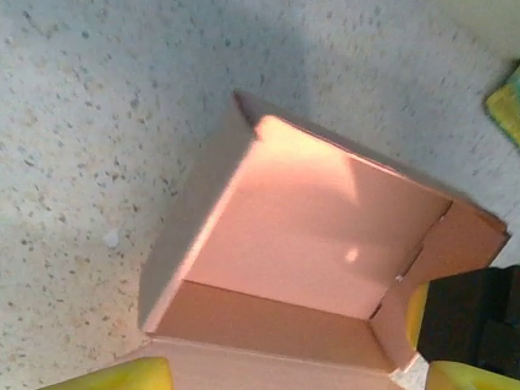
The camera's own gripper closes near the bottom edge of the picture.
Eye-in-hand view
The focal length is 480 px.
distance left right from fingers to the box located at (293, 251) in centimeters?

Left by 0.3 cm

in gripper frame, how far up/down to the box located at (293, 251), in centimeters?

Down by 6.2 cm

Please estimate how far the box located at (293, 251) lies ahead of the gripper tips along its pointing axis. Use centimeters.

Around 14.9 cm

